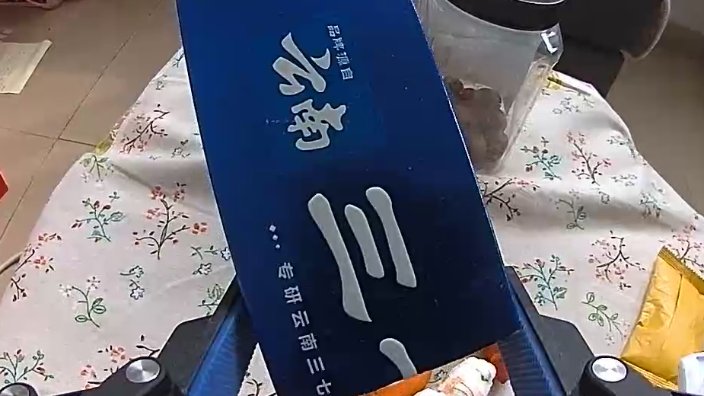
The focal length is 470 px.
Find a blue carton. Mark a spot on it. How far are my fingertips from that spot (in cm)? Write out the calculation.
Where the fingertips would meet: at (375, 285), depth ≈ 13.1 cm
Blue carton: at (358, 231), depth ≈ 9.5 cm
Forward = object depth − fingertip depth = 9.5 − 13.1 = -3.6 cm
Right of the fingertips ≈ -0.3 cm
Down from the fingertips ≈ -2.1 cm
Distance = √(forward² + right² + down²) = √((-3.6)² + (-0.3)² + (-2.1)²) = 4.2 cm
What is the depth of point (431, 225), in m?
0.095
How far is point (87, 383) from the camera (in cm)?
21.1
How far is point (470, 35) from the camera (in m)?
0.283
